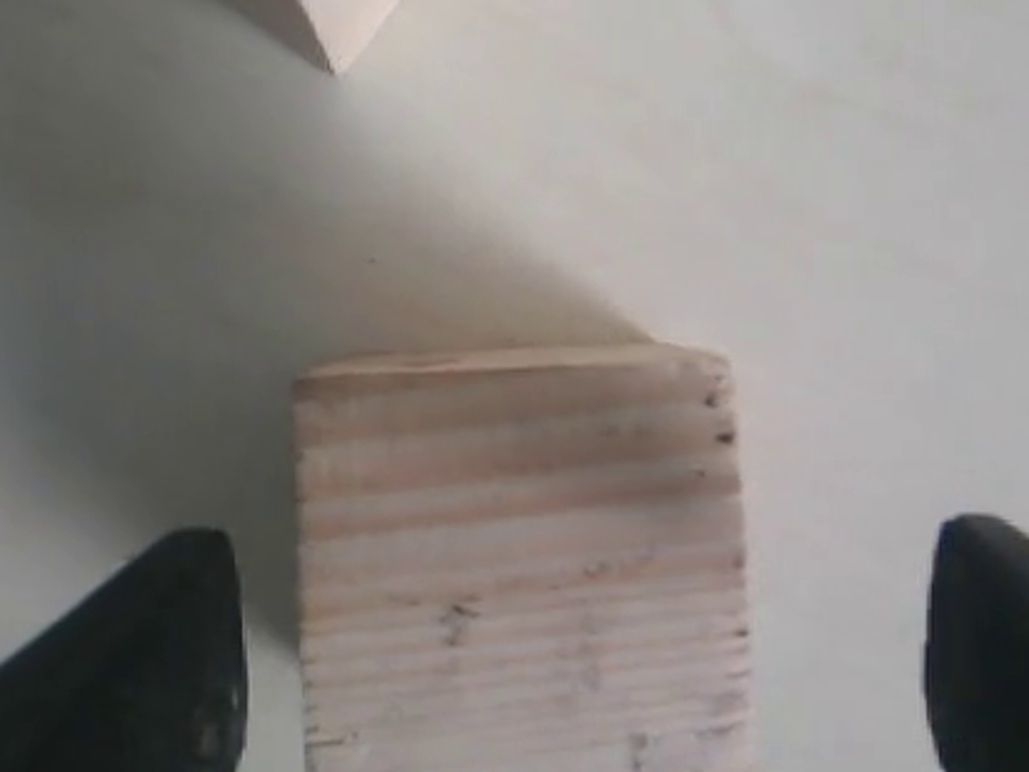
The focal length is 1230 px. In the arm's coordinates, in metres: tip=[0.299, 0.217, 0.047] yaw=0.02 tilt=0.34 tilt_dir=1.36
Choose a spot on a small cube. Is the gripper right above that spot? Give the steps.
Small cube: at (528, 645)
Spot straight below the gripper: (567, 564)
Gap right in the image ≈ -0.005 m
Gap up in the image ≈ -0.009 m
Image right, in the arm's axes = (cos(yaw), sin(yaw)) = (cos(0.02), sin(0.02)) = (1.000, 0.020)
Image up, in the arm's axes = (-sin(yaw), cos(yaw)) = (-0.020, 1.000)
Move = gap right · image right + gap up · image up = -0.005 · (1.000, 0.020) + (-0.009) · (-0.020, 1.000) = (-0.005, -0.009) m
New position = tip + move = (0.299, 0.217) + (-0.005, -0.009) = (0.294, 0.208) m
Distance to move = √((-0.005)² + (-0.009)²) = 0.010 m
Lined up (within 0.02 m)? 0.010 < 0.02, so yes
